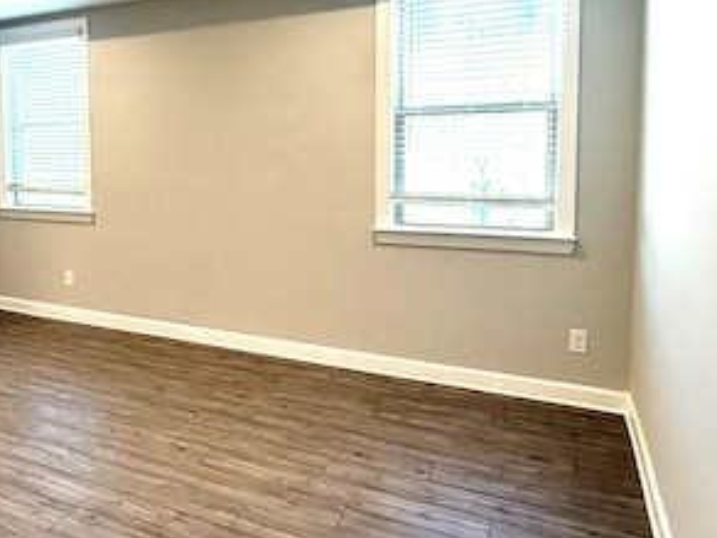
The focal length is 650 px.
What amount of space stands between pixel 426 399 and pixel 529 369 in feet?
1.89

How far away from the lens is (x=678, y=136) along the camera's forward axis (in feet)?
8.07

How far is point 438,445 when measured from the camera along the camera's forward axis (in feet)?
10.8

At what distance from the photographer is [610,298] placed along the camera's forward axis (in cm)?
380

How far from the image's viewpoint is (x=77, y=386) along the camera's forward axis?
3653 mm

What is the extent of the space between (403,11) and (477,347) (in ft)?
6.40

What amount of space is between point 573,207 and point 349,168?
1190 mm

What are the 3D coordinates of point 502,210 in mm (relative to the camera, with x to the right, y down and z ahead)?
(725, -351, 3878)

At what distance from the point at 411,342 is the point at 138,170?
2.20 m

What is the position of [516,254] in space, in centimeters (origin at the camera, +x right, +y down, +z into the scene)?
(79, -11, 386)

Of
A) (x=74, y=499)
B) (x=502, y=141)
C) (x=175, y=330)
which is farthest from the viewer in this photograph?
(x=175, y=330)

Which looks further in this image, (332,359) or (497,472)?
(332,359)

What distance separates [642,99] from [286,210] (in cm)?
197

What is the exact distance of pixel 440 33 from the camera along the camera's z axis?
3751mm

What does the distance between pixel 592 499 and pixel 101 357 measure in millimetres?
2839

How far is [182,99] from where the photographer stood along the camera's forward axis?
427 centimetres

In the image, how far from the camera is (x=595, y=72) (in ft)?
11.8

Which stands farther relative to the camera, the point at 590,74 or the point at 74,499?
the point at 590,74

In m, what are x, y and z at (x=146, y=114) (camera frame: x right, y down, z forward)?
(-1.53, -1.11, 4.37)

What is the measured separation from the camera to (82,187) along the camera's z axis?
4.71m

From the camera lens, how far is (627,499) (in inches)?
118

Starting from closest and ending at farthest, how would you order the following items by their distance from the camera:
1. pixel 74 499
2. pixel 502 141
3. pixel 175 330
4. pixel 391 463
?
pixel 74 499, pixel 391 463, pixel 502 141, pixel 175 330

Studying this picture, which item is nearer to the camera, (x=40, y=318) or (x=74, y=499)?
(x=74, y=499)
